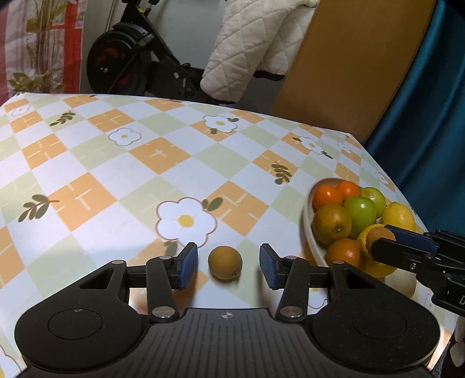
width check, the small brownish-yellow round fruit located at (225,262) vs 4.5 cm: is it wider
(yes/no) -> no
Report the depth value at the small brownish-yellow round fruit located at (225,262). I need it in cm. -> about 14.9 cm
How far does the white plate located at (307,233) lie from the point of view of this shot (cm)? -> about 19.3 cm
